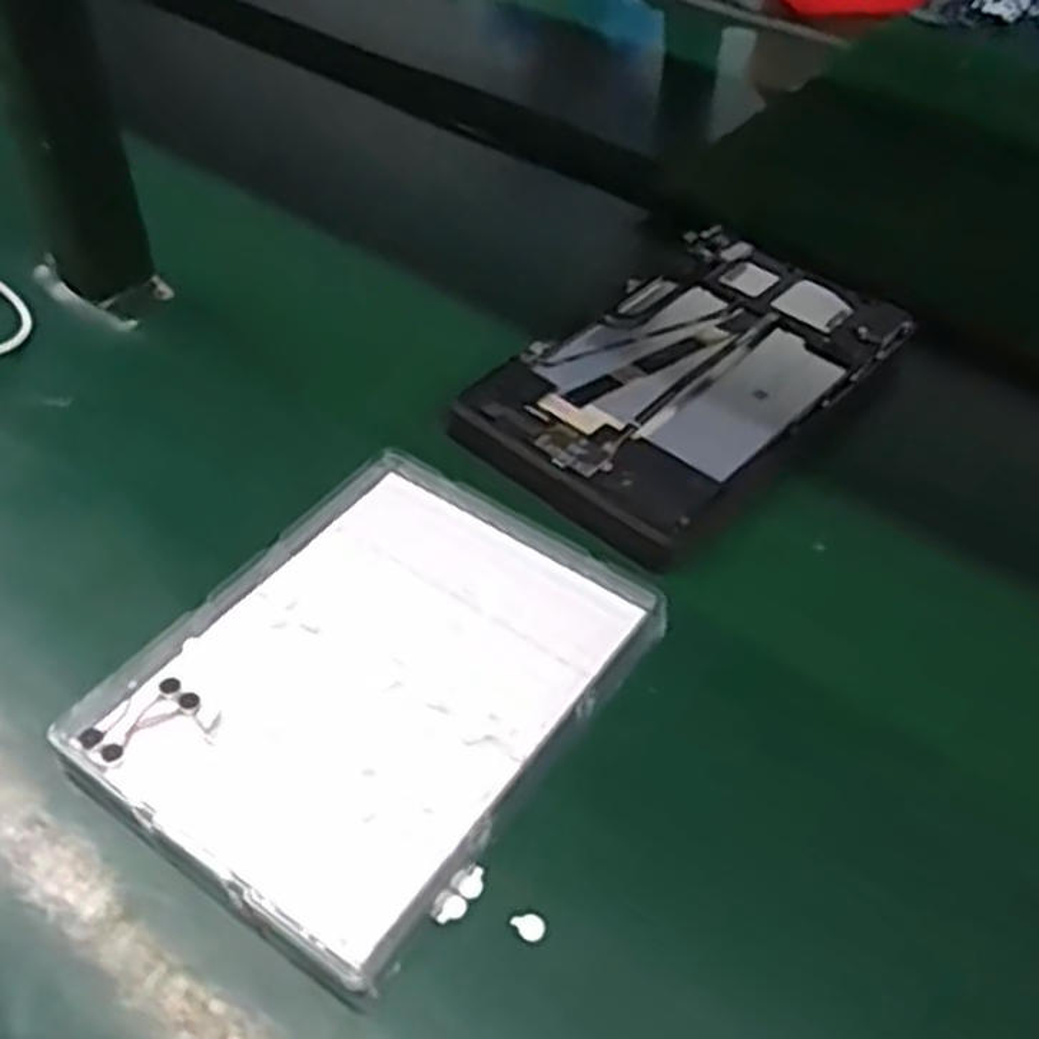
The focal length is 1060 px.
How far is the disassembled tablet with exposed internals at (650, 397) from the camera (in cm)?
59.6
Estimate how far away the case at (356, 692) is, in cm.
45.3
